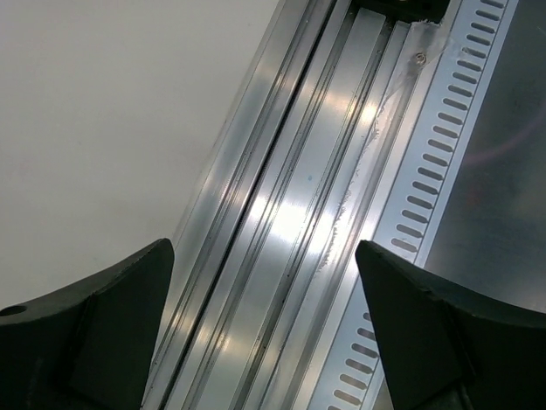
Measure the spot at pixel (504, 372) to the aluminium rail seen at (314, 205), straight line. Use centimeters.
Estimated: 18.6 centimeters.
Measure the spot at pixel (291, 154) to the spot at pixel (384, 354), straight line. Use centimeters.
Estimated: 16.0 centimeters.
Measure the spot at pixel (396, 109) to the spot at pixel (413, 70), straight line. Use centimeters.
Estimated: 3.4 centimeters.
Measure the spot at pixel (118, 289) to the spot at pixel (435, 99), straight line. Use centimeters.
Estimated: 24.8 centimeters.
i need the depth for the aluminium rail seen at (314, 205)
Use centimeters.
24.3 centimeters or so.
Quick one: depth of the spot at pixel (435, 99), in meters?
Around 0.251 meters.
